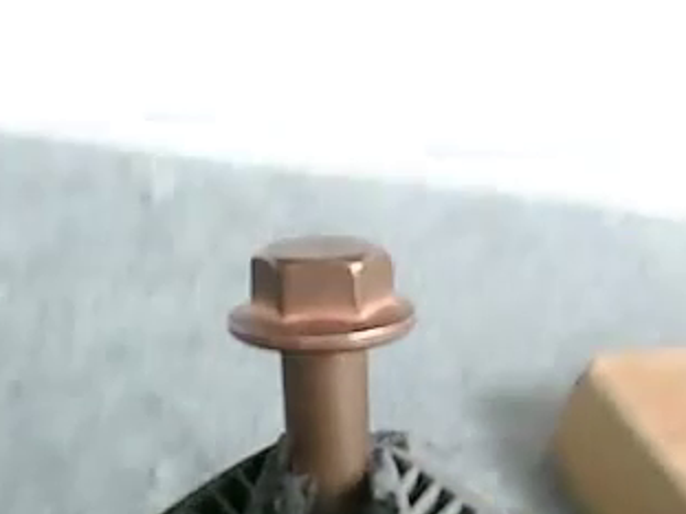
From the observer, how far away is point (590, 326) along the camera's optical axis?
1.376ft

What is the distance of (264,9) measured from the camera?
1.388 feet

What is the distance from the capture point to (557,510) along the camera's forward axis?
0.318 m

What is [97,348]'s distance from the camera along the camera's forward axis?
1.049 feet

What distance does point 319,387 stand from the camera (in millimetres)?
109

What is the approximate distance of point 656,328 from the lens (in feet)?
1.425

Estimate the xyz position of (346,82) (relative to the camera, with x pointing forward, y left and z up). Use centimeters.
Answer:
(45.3, -0.2, 7.8)

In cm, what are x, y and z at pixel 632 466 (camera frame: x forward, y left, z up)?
(29.7, -8.8, -6.4)

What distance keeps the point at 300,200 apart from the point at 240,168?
3.1 cm

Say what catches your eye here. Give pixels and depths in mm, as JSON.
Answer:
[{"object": "copper hex bolt", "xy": [324, 356], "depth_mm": 108}]

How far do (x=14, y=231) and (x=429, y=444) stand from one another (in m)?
0.166

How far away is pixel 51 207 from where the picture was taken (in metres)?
0.377

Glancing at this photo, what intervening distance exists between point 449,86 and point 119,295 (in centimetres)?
20.1

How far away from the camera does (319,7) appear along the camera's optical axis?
429mm

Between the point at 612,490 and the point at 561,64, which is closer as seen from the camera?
the point at 612,490

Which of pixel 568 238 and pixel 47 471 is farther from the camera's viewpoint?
pixel 568 238

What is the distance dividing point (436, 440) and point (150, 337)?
0.102 m

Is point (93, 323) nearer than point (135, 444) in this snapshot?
No
